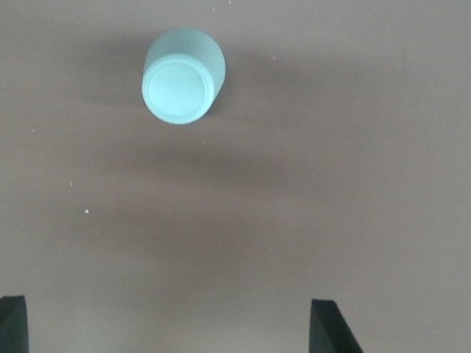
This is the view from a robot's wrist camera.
Q: In a straight line, how far is the light blue cup from the fingertips (inches)? Answer in a sentence.
A: The gap from the gripper tips to the light blue cup is around 9.0 inches.
